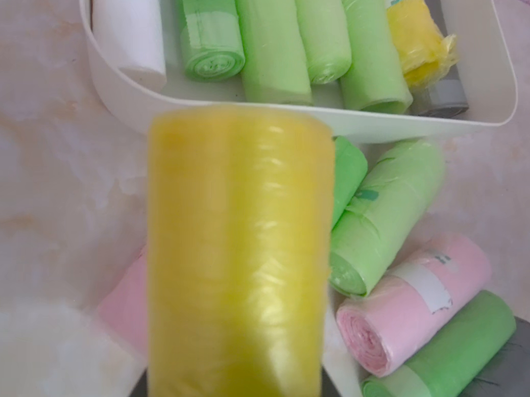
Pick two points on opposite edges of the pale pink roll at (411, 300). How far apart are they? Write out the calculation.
True size: about 13.5 cm
Endpoints: (350, 351), (478, 247)
Size in pixels = sqrt((478 - 350)^2 + (351 - 247)^2) = 165 px
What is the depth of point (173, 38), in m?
0.27
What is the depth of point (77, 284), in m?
0.21
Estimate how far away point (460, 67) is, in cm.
33.7
